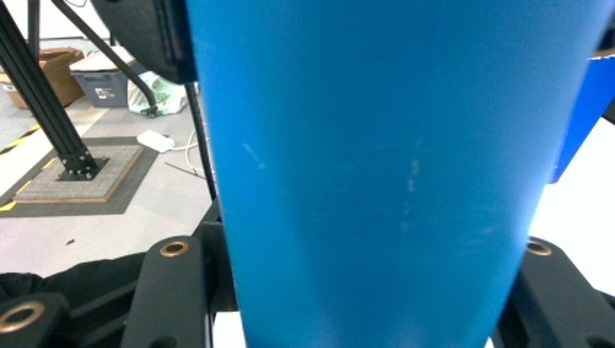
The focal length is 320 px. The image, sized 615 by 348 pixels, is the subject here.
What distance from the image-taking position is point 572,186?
383mm

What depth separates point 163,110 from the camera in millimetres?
2165

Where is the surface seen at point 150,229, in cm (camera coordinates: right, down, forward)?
(-64.2, 22.7, 129.1)

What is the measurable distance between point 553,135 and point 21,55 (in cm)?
177.5

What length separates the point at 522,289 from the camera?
64mm

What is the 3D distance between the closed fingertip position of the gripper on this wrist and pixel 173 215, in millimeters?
1387

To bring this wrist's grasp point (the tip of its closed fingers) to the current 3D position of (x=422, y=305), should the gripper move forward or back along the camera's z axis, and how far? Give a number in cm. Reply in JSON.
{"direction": "back", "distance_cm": 5.5}

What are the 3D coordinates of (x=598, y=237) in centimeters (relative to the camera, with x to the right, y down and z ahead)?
(30.0, 6.4, 32.2)

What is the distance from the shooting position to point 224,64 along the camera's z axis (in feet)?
0.127

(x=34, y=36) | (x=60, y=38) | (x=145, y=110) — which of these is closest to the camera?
(x=34, y=36)

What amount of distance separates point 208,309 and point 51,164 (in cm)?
212.1

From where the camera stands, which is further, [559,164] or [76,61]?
[76,61]

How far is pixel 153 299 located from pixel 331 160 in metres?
0.046

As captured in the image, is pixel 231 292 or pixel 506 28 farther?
pixel 231 292

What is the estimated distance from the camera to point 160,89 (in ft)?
7.064

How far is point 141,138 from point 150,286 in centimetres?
204.8

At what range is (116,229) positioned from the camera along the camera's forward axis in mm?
1301

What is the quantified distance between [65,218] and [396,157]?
1716 mm

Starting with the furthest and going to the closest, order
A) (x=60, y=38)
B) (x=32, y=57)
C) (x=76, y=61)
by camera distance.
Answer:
(x=60, y=38) → (x=76, y=61) → (x=32, y=57)

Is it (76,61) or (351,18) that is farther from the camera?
(76,61)

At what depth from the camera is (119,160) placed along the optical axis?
171.5 centimetres

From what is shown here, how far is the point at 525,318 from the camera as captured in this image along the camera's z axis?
61 millimetres

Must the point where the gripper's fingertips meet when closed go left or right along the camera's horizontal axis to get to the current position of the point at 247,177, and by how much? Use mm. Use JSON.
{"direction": "left", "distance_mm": 18}

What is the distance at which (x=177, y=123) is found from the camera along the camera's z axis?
6.676 feet

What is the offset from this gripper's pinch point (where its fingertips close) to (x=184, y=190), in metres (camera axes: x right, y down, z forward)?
(-0.583, 0.067, 1.376)

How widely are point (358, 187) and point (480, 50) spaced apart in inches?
0.87

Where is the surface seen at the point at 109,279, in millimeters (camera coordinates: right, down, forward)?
(-247, 131, 393)
